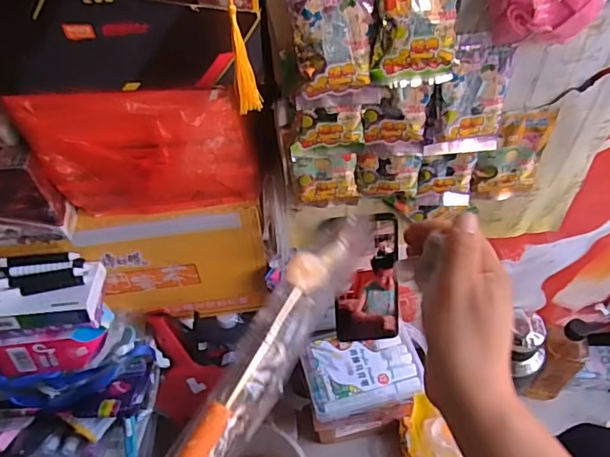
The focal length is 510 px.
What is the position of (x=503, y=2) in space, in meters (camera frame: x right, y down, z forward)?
(0.144, -0.164, 0.370)

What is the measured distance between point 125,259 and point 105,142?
18.3cm

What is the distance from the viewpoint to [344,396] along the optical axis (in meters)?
0.59

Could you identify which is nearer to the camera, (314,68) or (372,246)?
(314,68)

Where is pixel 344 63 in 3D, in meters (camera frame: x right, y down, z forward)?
(0.031, -0.130, 0.402)

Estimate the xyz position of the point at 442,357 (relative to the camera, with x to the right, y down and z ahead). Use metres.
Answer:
(0.083, 0.078, 0.311)

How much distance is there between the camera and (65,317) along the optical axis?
21.84 inches

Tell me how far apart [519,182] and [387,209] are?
5.44 inches

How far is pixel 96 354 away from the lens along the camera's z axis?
61.3 cm

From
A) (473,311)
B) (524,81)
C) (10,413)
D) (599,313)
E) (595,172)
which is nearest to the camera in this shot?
(473,311)

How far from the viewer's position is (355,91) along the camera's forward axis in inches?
16.87

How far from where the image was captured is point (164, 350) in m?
0.68

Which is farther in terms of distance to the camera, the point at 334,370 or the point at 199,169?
the point at 334,370

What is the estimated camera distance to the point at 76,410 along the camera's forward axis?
60.5cm

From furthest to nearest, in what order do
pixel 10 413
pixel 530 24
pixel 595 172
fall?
pixel 10 413 → pixel 595 172 → pixel 530 24

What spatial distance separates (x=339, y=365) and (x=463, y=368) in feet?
1.10

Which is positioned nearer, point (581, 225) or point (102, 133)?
point (102, 133)

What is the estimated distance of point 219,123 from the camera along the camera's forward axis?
46.6 cm

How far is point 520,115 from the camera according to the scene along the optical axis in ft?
1.56

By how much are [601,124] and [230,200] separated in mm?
381

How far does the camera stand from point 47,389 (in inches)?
23.80

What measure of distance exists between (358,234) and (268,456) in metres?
0.42

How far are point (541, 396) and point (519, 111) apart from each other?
551 mm
